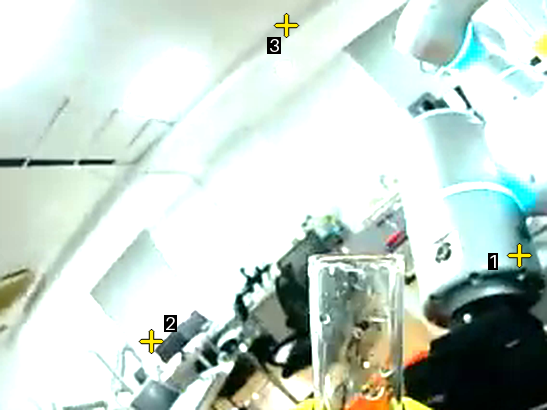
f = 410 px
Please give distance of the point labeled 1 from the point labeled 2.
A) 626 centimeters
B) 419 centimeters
A) 626 centimeters

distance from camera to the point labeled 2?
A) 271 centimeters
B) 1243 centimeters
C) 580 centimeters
C) 580 centimeters

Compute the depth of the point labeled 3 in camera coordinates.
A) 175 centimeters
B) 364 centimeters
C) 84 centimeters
B) 364 centimeters

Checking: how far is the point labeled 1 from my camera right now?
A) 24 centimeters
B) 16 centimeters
A) 24 centimeters

